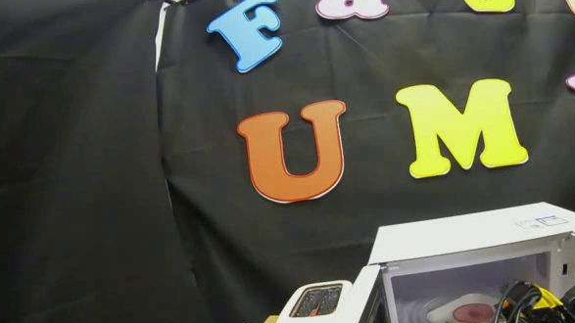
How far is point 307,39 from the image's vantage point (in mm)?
866

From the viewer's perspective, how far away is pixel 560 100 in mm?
624

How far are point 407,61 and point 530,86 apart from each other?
0.361 meters

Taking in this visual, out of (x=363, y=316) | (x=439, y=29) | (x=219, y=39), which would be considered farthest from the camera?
(x=219, y=39)

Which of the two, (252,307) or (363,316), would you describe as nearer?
(363,316)

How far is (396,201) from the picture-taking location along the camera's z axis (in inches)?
29.33

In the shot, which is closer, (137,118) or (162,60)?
(137,118)

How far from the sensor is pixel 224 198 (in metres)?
0.853

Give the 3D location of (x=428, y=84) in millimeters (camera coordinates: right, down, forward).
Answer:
(359, -251, 764)

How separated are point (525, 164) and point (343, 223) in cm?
52.6

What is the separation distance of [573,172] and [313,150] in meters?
0.723

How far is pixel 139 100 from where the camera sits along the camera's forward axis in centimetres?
86.3

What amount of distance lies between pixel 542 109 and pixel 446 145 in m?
0.323

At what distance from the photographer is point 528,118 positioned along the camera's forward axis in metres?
0.664

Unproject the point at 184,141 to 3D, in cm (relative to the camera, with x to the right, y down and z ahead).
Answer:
(-31.1, -7.8, 90.9)

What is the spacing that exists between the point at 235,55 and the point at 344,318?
880 millimetres

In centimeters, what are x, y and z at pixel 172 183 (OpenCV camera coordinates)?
(-34.3, 5.7, 88.9)

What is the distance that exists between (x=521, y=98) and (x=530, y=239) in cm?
57.6

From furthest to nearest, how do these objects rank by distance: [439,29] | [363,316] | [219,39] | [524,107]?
[219,39] → [439,29] → [524,107] → [363,316]

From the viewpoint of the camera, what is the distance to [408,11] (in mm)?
795

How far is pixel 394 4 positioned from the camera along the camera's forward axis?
80.9 centimetres

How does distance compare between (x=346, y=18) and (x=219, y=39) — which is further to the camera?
(x=219, y=39)

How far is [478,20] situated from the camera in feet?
2.401
